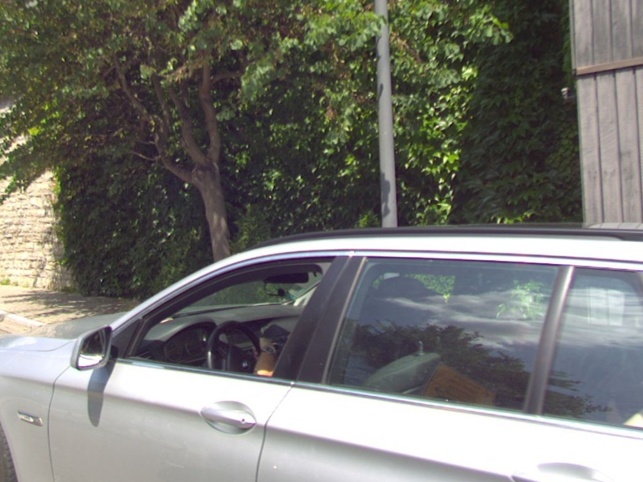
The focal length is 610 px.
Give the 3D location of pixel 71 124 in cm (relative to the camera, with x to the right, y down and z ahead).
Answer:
(-415, -189, 965)

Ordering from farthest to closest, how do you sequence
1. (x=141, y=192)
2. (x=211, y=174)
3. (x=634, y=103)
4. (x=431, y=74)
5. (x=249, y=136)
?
1. (x=141, y=192)
2. (x=249, y=136)
3. (x=211, y=174)
4. (x=431, y=74)
5. (x=634, y=103)

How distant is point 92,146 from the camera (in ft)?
30.3

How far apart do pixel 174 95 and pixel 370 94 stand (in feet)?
12.2

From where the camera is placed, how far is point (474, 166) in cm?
745

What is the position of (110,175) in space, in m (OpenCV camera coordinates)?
(-3.66, -1.10, 10.18)

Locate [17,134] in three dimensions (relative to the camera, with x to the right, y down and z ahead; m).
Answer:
(-4.61, -1.57, 8.73)

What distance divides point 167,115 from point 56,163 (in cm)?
200

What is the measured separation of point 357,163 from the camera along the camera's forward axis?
815 centimetres

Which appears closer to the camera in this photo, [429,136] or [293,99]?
[429,136]

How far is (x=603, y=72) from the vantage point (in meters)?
4.84

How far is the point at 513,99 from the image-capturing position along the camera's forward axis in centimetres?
700

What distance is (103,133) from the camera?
9.53 m

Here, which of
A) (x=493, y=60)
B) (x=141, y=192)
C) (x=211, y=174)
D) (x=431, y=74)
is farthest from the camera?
(x=141, y=192)

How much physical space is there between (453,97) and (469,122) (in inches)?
16.4

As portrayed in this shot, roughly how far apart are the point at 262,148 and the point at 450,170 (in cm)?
273

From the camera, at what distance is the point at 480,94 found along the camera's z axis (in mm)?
7297

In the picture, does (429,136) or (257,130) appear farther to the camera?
(257,130)

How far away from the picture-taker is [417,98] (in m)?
6.28

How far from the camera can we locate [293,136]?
8.54 metres

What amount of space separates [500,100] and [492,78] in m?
0.28

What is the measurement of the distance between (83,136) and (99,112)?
1.59 feet
